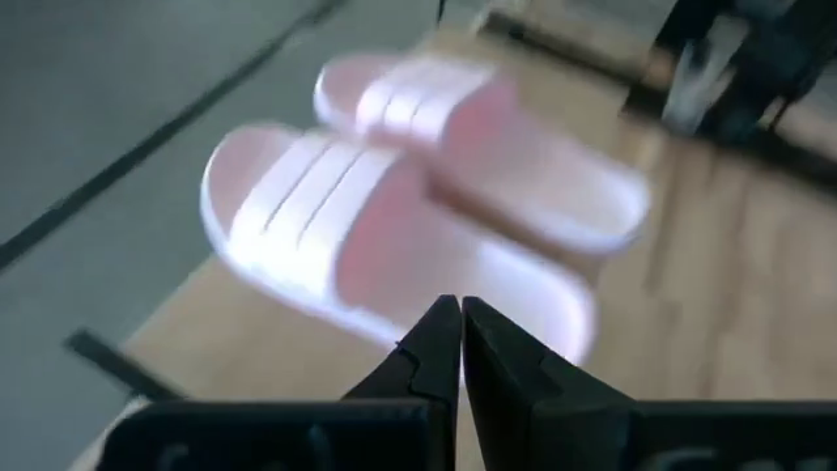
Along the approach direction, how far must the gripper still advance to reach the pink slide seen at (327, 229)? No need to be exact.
About 4 in
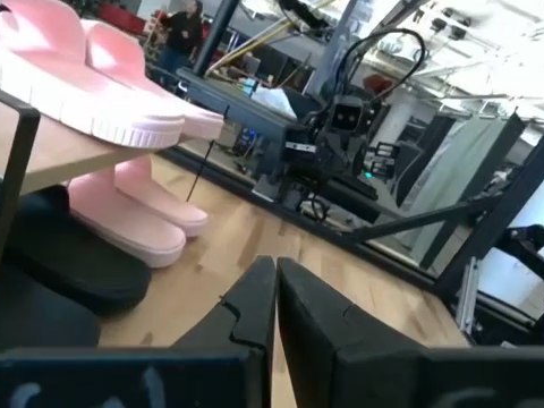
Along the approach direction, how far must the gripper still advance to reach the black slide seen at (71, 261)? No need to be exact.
About 7 in
